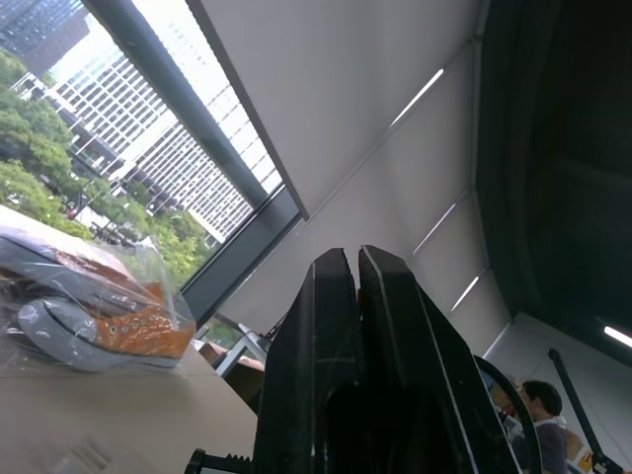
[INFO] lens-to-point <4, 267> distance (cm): 42.1
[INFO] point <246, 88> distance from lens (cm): 115.0
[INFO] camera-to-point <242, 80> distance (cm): 112.8
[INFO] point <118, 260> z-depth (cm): 65.0
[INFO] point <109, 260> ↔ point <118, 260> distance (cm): 6.3
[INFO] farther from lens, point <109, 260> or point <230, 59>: point <230, 59>
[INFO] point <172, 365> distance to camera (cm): 60.2
